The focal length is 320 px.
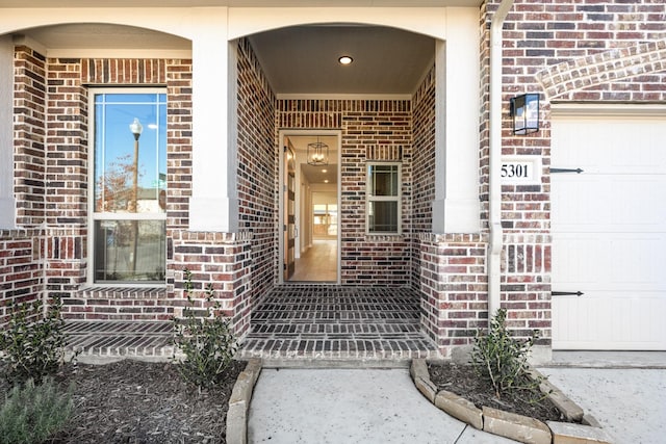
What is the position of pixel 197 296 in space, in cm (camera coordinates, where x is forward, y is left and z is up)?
(267, 112, -62)

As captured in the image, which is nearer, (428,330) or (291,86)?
(428,330)

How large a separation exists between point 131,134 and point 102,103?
18.1 inches

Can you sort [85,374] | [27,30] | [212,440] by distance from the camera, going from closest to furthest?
[212,440]
[85,374]
[27,30]

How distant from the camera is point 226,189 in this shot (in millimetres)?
2752

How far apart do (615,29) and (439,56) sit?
54.6 inches

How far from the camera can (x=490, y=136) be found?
2602mm

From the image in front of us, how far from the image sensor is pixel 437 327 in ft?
8.86

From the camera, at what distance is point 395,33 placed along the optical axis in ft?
10.8

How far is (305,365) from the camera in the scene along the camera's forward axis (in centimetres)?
261

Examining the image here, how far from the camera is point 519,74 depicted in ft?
8.75

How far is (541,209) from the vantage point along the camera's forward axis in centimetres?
268

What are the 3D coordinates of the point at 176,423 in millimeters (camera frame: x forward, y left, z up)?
(1878, 911, -1174)

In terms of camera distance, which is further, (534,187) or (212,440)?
(534,187)

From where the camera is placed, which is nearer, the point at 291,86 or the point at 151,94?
the point at 151,94

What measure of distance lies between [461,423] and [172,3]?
3792 millimetres

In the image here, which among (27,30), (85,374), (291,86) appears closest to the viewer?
(85,374)

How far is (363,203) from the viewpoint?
5.09 m

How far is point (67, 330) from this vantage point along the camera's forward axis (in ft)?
9.96

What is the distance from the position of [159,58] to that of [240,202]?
1.75 meters

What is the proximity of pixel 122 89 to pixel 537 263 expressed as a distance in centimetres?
439

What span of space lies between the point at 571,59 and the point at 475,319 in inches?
90.3

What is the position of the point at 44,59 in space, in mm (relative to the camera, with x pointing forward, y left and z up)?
(3314, 2963, 1666)
